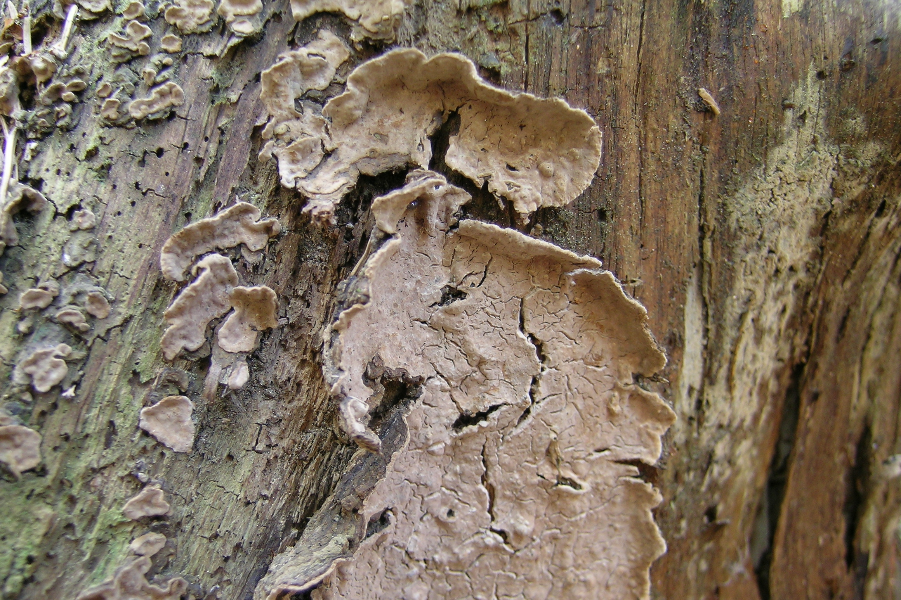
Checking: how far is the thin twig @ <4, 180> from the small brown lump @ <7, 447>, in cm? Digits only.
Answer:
5.2
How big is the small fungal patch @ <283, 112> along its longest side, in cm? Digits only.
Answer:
3.1
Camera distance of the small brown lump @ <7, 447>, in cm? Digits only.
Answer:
10.8
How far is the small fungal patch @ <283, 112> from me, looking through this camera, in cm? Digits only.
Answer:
11.9
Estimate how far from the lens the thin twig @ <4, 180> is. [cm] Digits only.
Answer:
11.8
